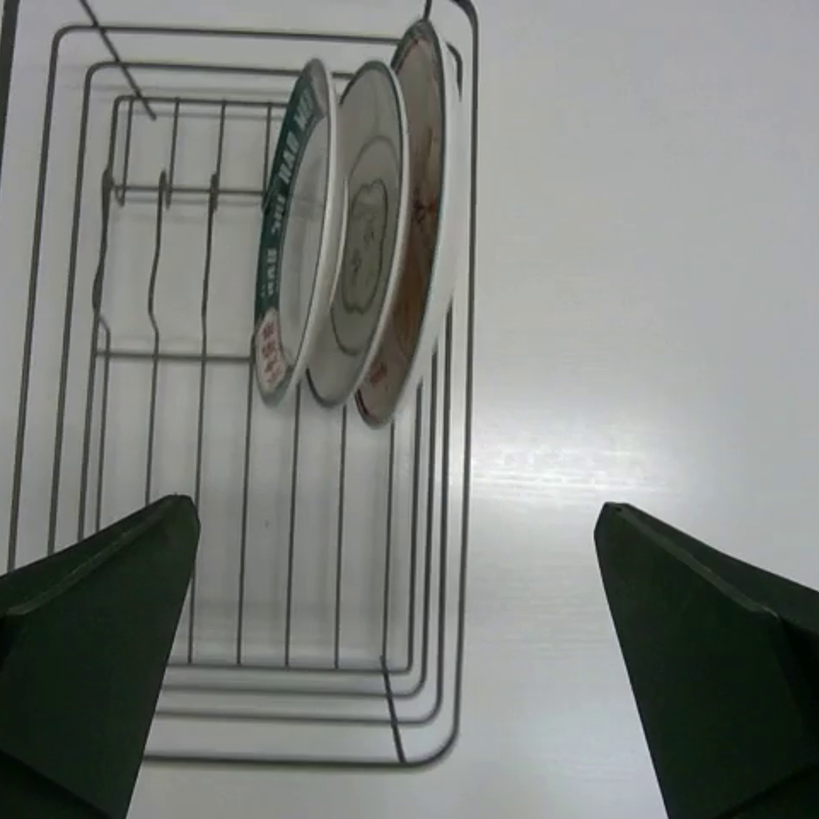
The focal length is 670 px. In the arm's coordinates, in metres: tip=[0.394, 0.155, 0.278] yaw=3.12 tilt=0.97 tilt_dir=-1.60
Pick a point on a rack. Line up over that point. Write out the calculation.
Rack: pixel (316, 656)
Where the gripper would land: (391, 500)
Error right in the picture ≈ -0.049 m
Error up in the picture ≈ -0.101 m
Picture right, in the arm's axes = (cos(yaw), sin(yaw)) = (cos(3.12), sin(3.12)) = (-1.000, 0.022)
Picture up, in the arm's axes = (-sin(yaw), cos(yaw)) = (-0.022, -1.000)
Move = error right × picture right + error up × picture up = -0.049 × (-1.000, 0.022) + (-0.101) × (-0.022, -1.000) = (0.051, 0.100) m
Goal = tip + move = (0.394, 0.155) + (0.051, 0.100) = (0.445, 0.255) m
Distance to move = √(0.051² + 0.100²) = 0.112 m
Already lined up (within 0.02 m)? 0.112 ≥ 0.02, so no
